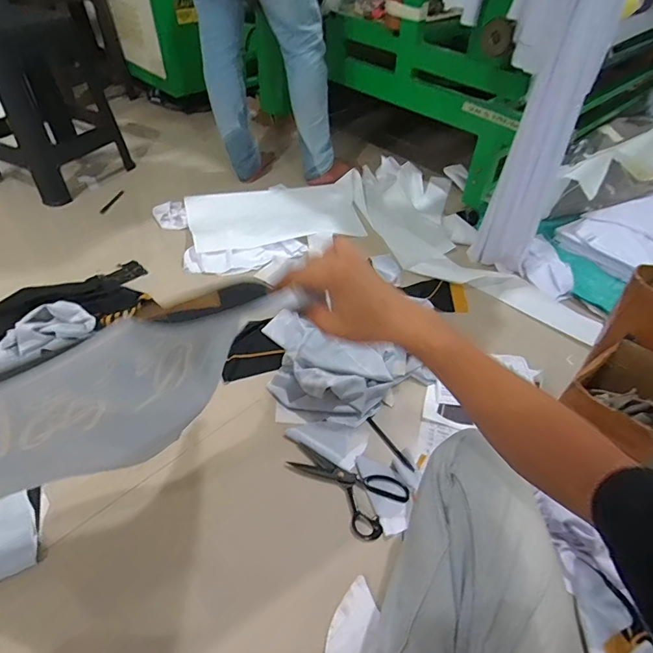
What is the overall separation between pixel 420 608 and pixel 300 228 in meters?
1.050

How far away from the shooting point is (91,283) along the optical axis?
1135mm

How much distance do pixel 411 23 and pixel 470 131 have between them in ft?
1.240

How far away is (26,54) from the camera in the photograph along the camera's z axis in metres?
1.542

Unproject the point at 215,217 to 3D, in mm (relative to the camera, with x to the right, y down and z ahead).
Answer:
(-356, -351, 1397)

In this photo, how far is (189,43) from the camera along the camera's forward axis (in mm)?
1900

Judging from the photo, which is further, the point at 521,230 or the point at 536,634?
the point at 521,230

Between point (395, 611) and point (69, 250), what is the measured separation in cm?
172.5

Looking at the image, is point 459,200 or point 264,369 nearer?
point 264,369

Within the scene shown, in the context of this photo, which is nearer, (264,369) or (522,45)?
(264,369)

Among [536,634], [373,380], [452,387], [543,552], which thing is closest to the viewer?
[452,387]

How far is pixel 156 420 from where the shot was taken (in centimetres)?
61.2

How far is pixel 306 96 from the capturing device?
1409mm

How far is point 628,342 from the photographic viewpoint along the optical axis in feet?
2.676

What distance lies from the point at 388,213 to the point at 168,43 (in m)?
1.340

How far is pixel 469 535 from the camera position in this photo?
1.834 ft

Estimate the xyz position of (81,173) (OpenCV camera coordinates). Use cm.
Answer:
(-90.7, -56.6, 160.9)

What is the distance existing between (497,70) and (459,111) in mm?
141

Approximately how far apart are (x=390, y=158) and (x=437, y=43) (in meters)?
0.390

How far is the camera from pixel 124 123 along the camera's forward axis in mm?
2252

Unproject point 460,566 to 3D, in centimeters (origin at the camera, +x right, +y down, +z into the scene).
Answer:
(16.8, 30.2, 54.6)

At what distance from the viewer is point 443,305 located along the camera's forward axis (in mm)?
1193

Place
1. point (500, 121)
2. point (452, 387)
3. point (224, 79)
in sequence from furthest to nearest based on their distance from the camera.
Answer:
point (224, 79) > point (500, 121) > point (452, 387)
